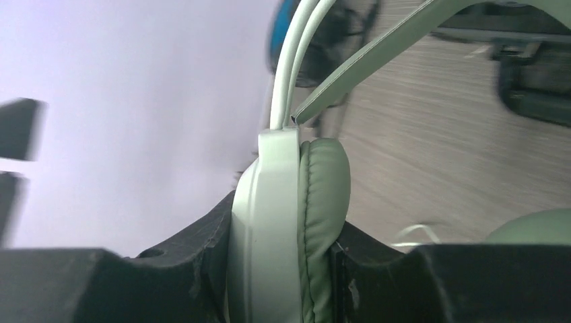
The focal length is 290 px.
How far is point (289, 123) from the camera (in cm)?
11.8
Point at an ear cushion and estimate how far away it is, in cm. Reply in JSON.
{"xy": [324, 163], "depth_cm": 10.1}
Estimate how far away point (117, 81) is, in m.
0.599
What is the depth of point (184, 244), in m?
0.081
